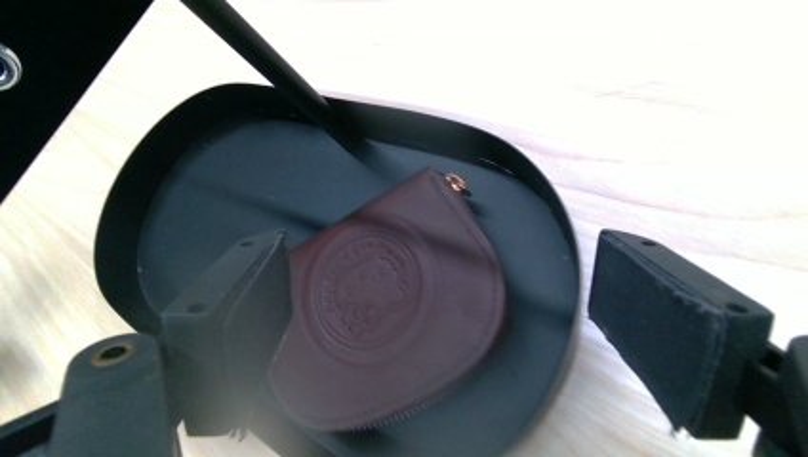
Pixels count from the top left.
Question: From this photo, how wide is the brown leather pouch @ (x=397, y=309)? Tell me briefly.
Answer: Around 11 cm across.

